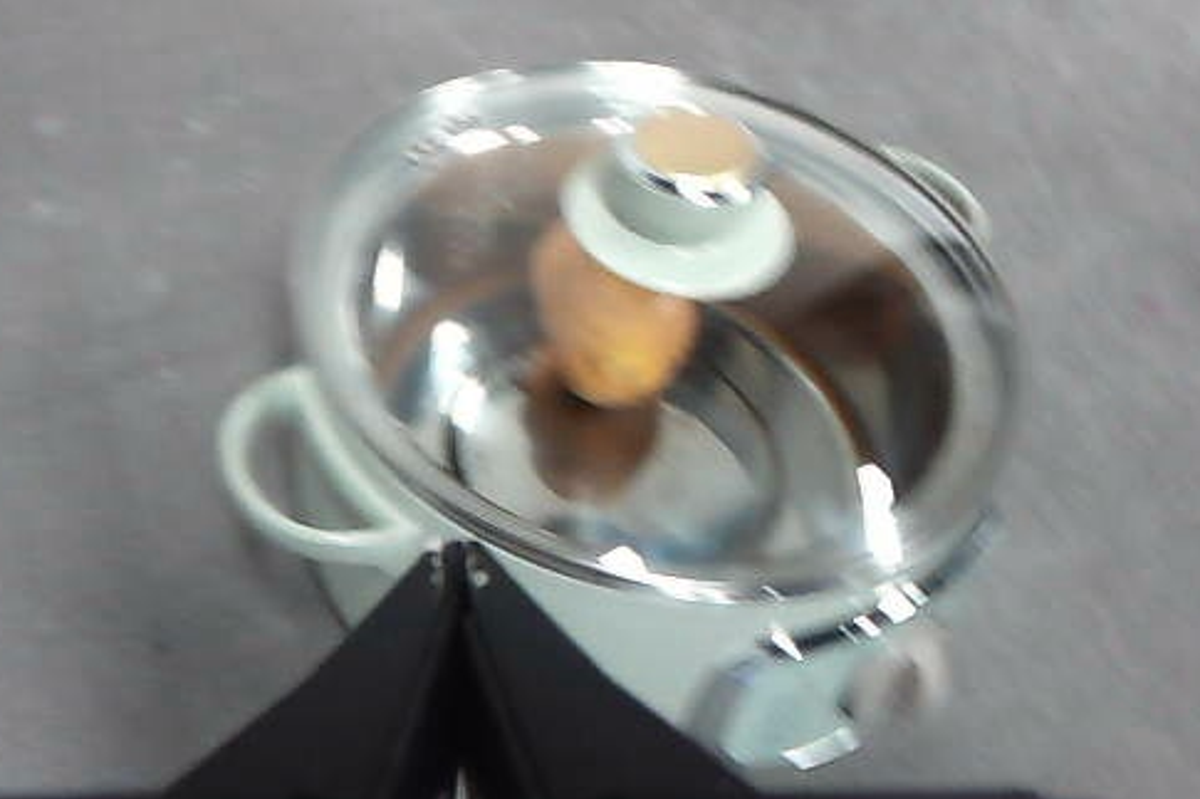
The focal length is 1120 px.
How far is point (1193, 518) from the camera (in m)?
0.493
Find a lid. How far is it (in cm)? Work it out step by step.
Position in the image: (649, 241)
Edge pixels: (303, 235), (1005, 426)
Apparent size = √((1005 − 303)² + (426 − 235)²) = 728 px
Real size ≈ 23.3 cm
Depth = focal length × real size / apparent size = 1120 × 23.3 / 728 = 35.8 cm
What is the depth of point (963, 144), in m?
0.666
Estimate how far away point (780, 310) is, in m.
0.462
